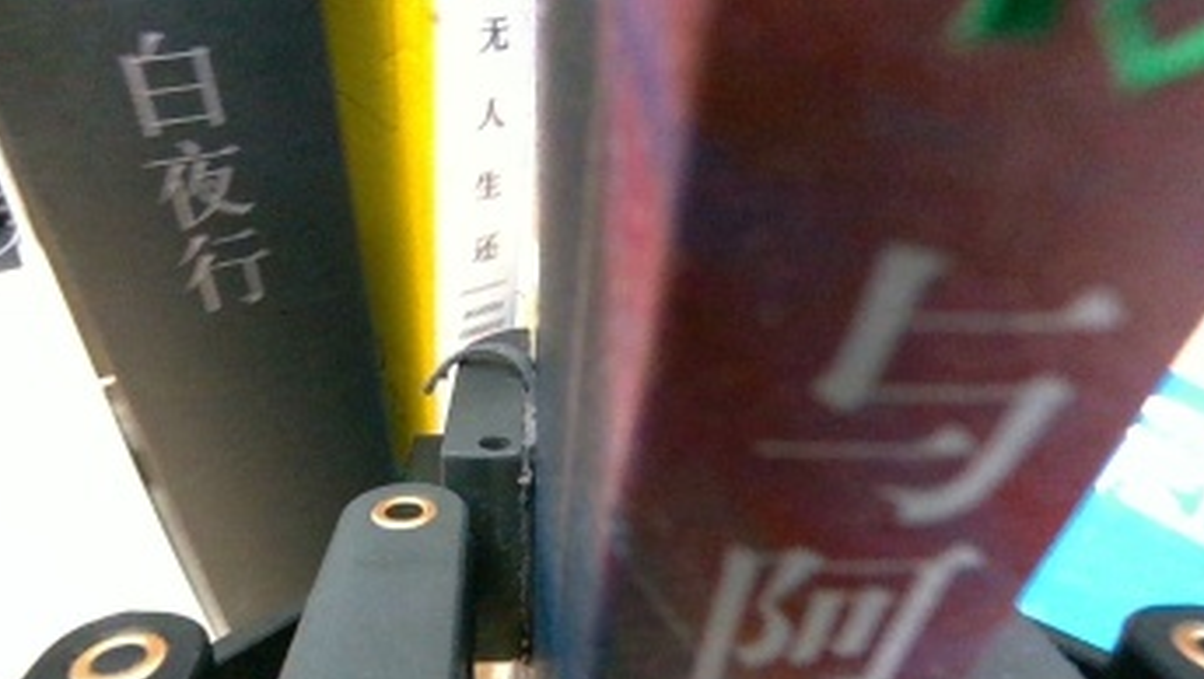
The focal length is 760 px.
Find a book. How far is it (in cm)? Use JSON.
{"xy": [155, 96], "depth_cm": 8.5}
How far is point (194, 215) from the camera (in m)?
0.09
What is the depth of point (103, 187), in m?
0.09
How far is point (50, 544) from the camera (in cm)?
19.9
